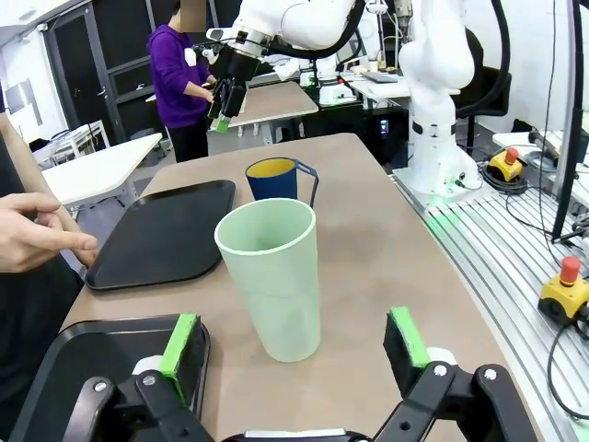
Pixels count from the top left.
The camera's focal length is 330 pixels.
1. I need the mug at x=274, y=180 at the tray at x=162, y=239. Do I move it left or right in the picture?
left
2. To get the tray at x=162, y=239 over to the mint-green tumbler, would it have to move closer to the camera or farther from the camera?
closer
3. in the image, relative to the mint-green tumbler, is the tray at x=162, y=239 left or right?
left
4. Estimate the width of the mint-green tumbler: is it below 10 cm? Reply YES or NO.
YES
